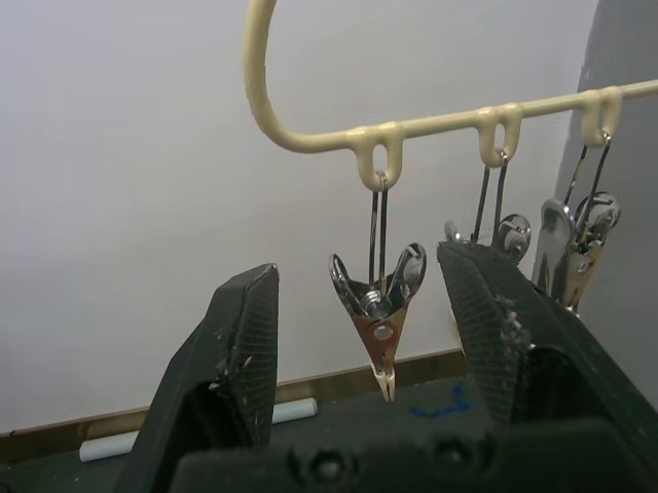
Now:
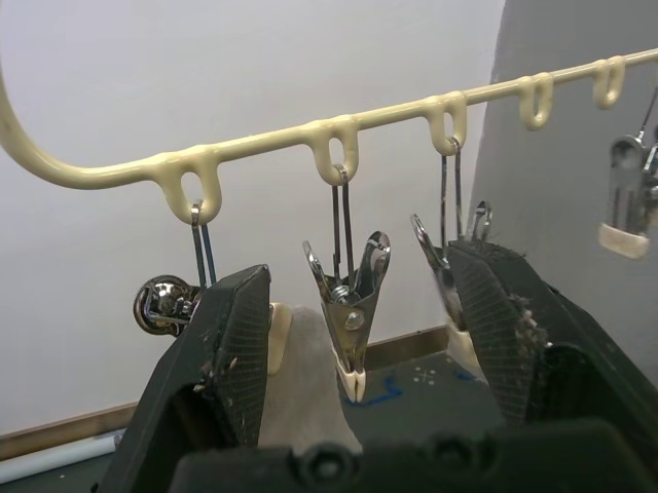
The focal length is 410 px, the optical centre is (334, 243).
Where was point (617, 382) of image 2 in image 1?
on the gripper
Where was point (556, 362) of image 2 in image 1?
on the gripper
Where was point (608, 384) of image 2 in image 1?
on the gripper
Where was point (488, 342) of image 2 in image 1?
on the gripper
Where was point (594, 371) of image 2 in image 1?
on the gripper
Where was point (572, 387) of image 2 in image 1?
on the gripper
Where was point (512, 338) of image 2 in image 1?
on the gripper
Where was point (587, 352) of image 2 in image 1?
on the gripper
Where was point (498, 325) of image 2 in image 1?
on the gripper
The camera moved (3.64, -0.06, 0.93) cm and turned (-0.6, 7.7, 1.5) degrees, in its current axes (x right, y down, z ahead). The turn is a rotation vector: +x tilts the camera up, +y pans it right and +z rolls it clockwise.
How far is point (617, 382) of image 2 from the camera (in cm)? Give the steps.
Match in image 1: it moves with the camera, so can't triangulate
Depth by eye ~ 6.1 cm
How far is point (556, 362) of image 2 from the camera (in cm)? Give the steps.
Match in image 1: it moves with the camera, so can't triangulate
Depth by eye ~ 6.5 cm
